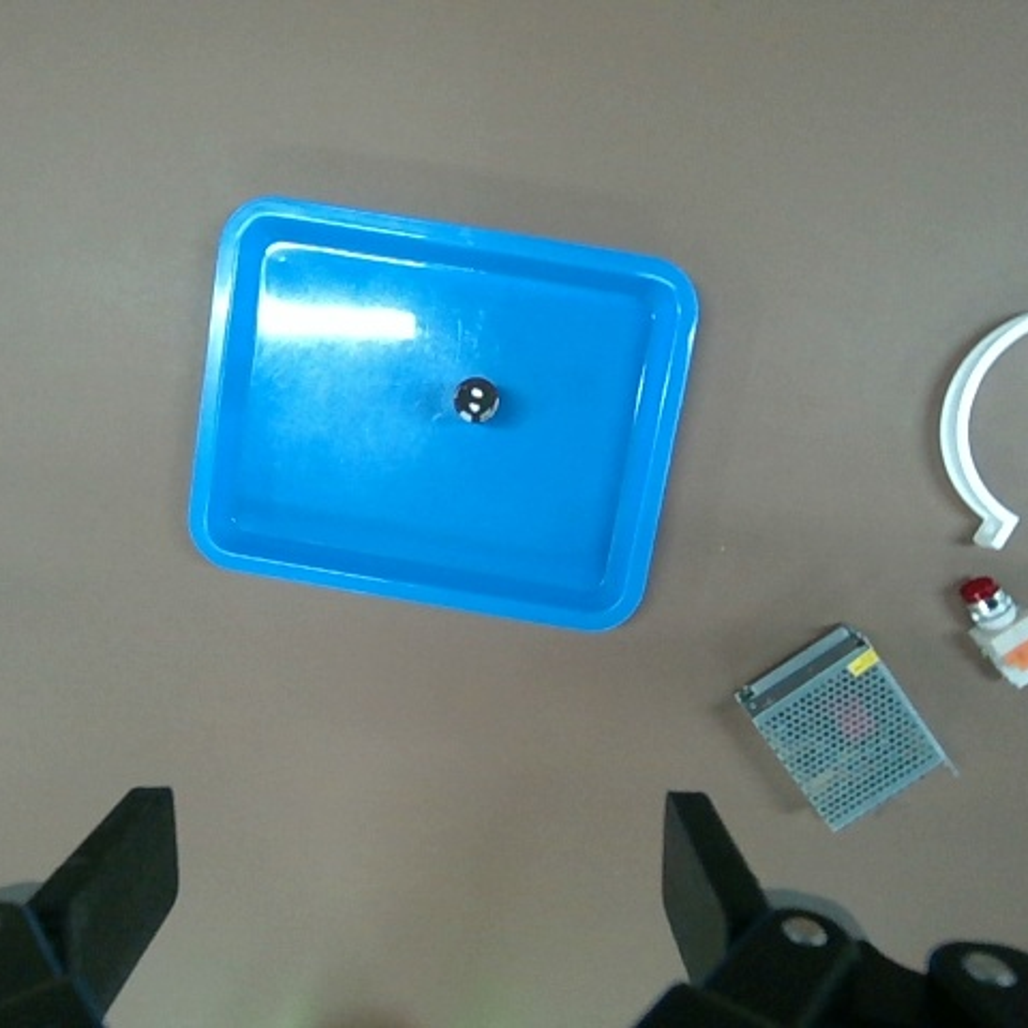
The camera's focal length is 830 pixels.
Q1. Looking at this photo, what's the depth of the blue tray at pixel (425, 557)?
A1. Approximately 62.6cm

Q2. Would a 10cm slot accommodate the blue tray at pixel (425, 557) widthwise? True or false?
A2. False

